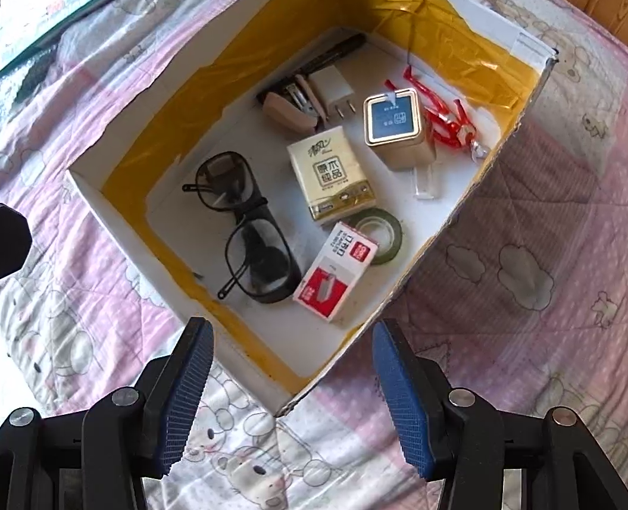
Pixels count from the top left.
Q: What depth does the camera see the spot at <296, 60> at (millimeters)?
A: 339 millimeters
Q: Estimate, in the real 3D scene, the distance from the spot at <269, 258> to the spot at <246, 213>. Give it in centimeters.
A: 4.2 centimeters
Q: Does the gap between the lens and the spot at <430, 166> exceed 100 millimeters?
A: yes
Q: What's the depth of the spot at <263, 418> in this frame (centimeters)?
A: 28.5 centimeters
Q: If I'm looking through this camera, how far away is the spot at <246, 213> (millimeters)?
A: 295 millimeters
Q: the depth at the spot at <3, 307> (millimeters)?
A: 333 millimeters
